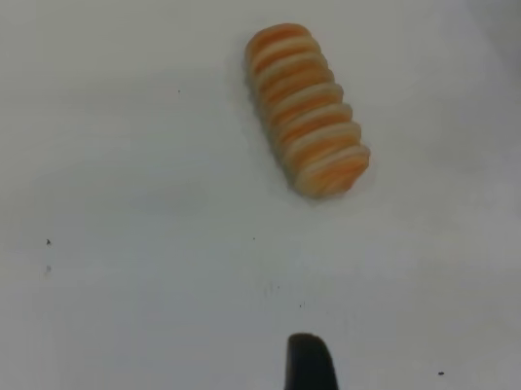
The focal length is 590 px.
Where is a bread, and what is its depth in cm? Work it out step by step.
Location: (307, 108)
Opposite edges: (264, 29), (341, 192)
Apparent size = sqrt((341 - 264)**2 + (192 - 29)**2) = 180 px
Actual size ~ 14.7 cm
Distance from the camera = focal length * actual size / apparent size = 590 * 14.7 / 180 = 48.2 cm
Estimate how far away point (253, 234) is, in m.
0.459
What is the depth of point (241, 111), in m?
0.496
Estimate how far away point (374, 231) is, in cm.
46.4
